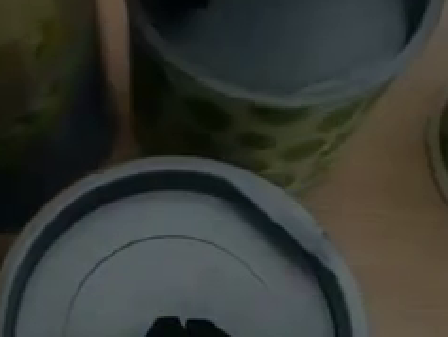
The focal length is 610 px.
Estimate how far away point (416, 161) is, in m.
0.174
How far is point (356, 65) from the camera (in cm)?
12.1
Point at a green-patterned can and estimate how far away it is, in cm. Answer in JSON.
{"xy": [288, 16], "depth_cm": 12.5}
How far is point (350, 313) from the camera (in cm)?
10.7
